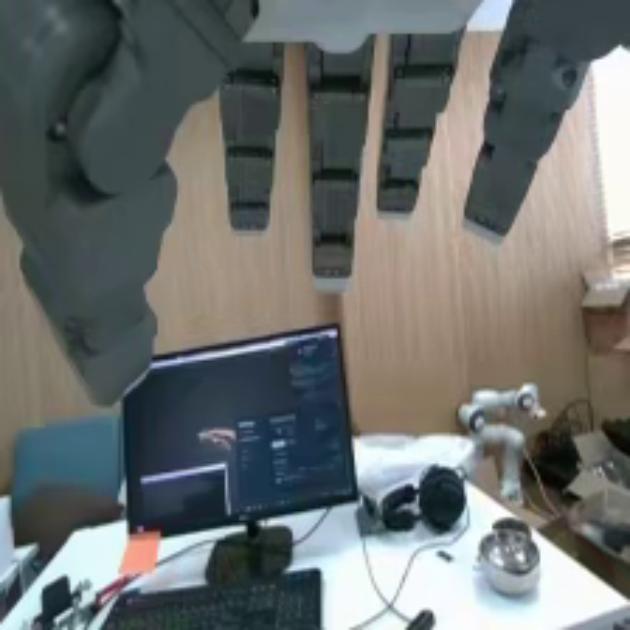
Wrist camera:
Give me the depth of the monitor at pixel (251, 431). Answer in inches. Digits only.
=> 37.2
